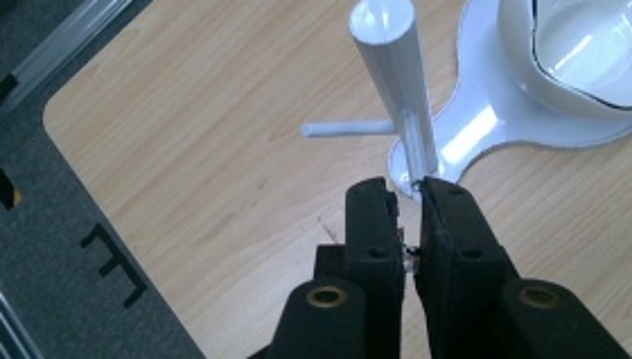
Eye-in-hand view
Operator: Going by depth from the camera, is the spot at (508,5) the nearer one relative to the spot at (305,317)? Answer yes or no.
Robot: no
Operator: Does the spot at (524,116) appear closer to the camera than the spot at (292,77) in this picture? Answer yes or no.
Robot: yes
Operator: Is the spot at (55,77) nearer the camera than the spot at (276,238), or is it the reverse?
Robot: I'd say the spot at (276,238).
Operator: Could you check if the spot at (86,145) is closer to the camera than 90 centimetres? Answer yes or no.
Robot: yes
